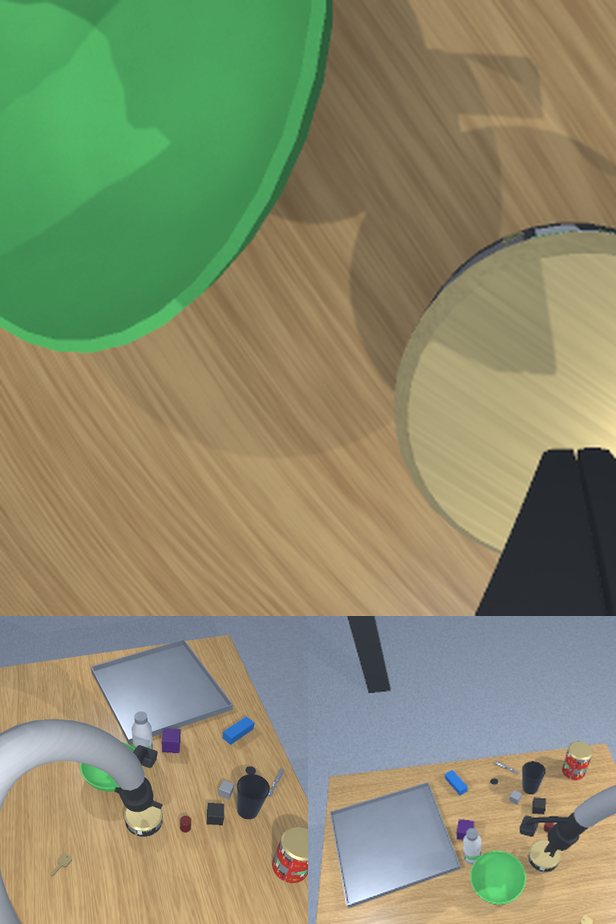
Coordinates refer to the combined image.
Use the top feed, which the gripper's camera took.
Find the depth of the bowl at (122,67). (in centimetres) Approx. 16.5 cm.
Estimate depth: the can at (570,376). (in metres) Approx. 0.107 m.
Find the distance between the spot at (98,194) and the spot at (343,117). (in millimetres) Approx. 84 mm.
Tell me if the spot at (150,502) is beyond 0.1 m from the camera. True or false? True.
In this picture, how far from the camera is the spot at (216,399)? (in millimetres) Approx. 182 mm.
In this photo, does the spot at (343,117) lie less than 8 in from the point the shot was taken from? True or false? True.
